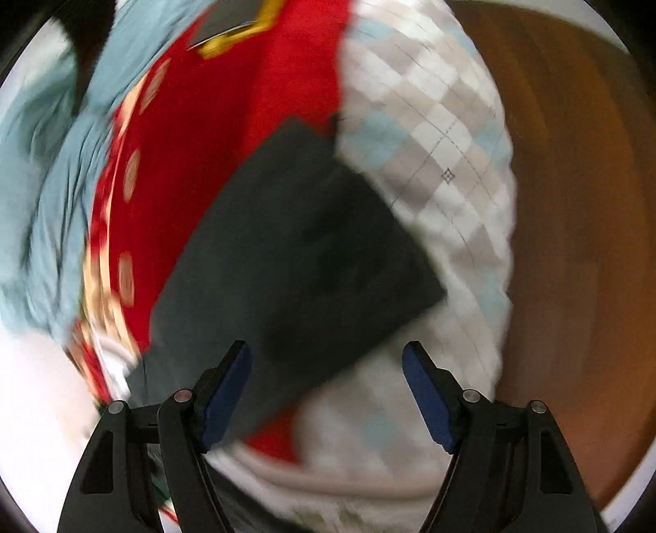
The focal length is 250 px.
Question: Give the pixel coordinates of the checked sheet.
Answer: x=443, y=135

